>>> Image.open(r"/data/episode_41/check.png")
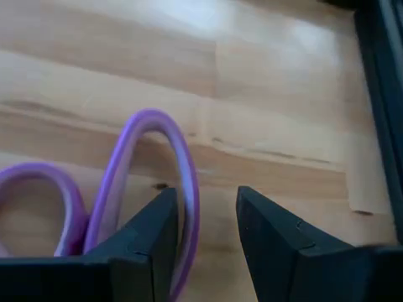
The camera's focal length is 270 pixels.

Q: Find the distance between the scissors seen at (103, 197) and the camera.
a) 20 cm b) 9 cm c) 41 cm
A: b)
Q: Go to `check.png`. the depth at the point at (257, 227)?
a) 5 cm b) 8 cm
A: b)
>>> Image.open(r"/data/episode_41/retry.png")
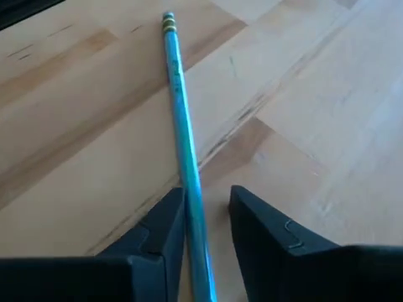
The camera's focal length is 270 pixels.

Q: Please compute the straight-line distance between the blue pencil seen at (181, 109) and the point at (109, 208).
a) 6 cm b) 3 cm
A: a)
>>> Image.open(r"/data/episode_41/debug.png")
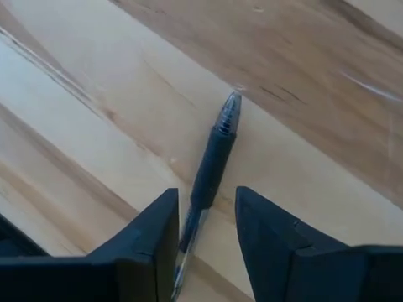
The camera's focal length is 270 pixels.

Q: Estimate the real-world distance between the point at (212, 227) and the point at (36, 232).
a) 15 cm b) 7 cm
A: a)
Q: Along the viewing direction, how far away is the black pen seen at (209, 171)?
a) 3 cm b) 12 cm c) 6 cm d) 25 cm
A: b)
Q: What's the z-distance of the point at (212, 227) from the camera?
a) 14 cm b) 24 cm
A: a)
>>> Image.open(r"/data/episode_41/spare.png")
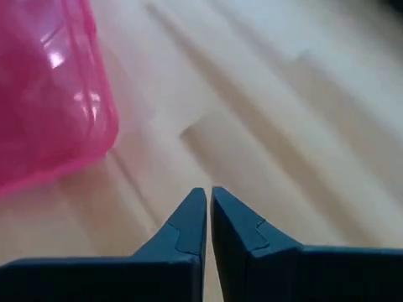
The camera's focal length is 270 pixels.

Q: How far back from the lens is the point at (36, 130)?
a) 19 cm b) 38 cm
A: a)
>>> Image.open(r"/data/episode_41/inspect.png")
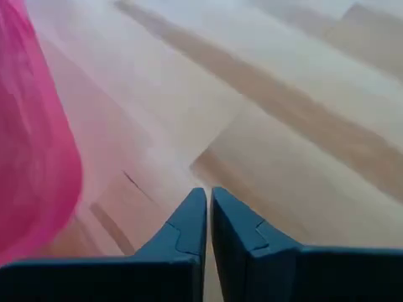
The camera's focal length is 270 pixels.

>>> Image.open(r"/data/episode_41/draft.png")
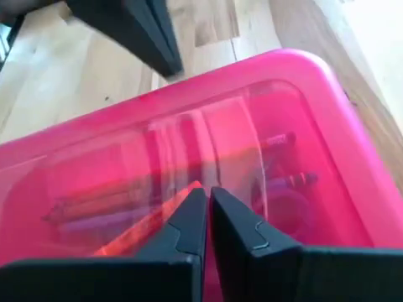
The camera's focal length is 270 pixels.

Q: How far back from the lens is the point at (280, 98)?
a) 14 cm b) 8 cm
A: a)
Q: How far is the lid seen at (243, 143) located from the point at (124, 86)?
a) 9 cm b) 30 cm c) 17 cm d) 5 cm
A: c)
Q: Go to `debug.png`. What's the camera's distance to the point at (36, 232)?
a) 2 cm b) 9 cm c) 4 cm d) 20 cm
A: d)
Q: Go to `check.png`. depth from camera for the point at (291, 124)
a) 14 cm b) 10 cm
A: a)
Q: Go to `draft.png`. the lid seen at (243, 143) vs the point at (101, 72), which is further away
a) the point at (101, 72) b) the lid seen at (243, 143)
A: a)
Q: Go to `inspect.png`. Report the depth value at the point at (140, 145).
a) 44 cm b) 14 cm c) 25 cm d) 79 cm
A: b)
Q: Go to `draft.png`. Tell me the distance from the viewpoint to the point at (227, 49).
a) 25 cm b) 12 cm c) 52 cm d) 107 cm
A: a)
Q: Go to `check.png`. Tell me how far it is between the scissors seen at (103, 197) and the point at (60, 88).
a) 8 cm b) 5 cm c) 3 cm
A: b)
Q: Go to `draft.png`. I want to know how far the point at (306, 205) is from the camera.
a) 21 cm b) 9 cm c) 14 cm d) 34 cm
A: c)
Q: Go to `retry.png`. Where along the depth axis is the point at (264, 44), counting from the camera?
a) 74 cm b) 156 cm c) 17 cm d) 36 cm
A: c)
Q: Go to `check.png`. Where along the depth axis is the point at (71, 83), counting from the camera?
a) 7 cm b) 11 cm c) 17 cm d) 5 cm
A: b)
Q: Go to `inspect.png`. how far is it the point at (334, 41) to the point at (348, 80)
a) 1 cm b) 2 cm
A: b)
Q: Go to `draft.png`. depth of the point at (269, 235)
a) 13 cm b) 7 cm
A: b)
